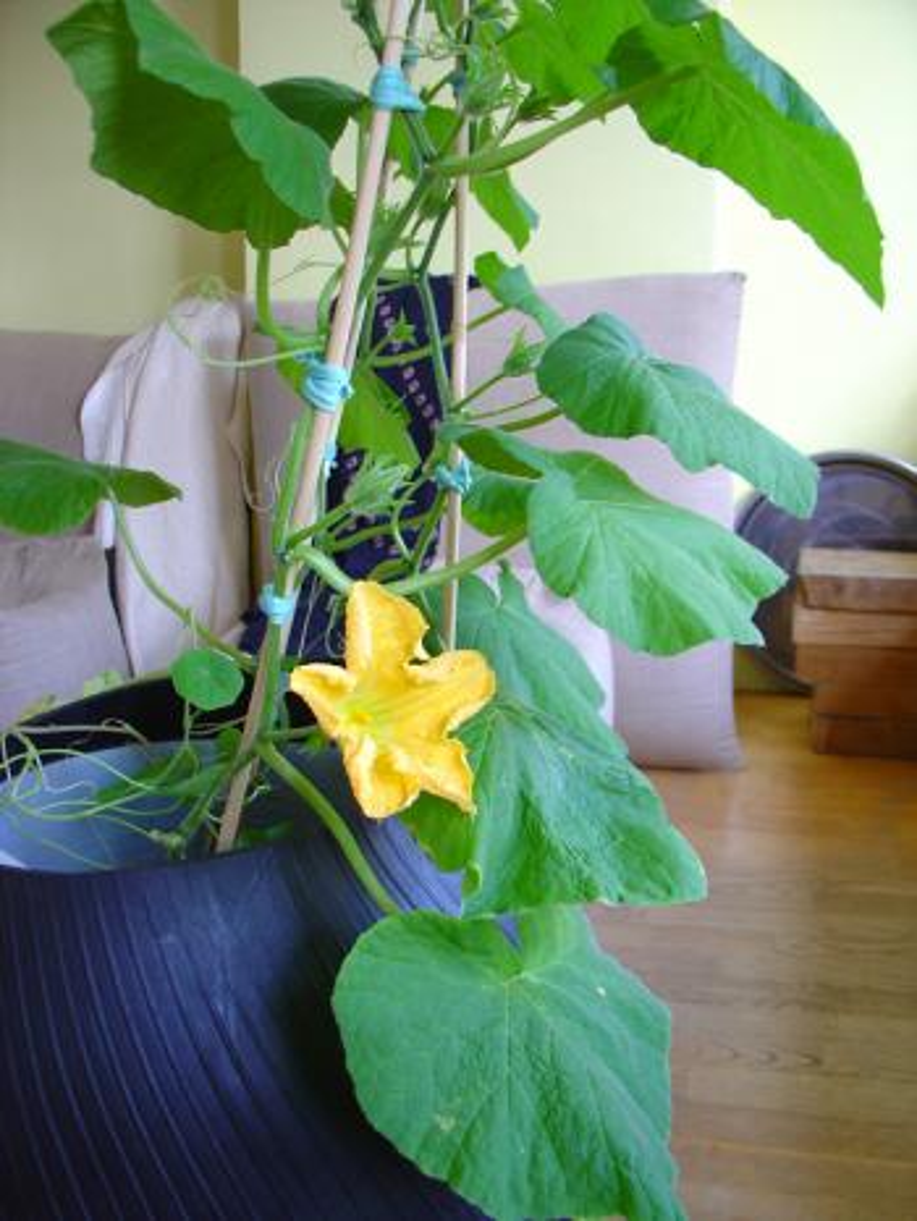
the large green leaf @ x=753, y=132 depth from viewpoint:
114.5 centimeters
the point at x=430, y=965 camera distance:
107.3 centimeters
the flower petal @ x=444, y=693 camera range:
106.1 centimeters
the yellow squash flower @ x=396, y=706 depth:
106.1 centimeters
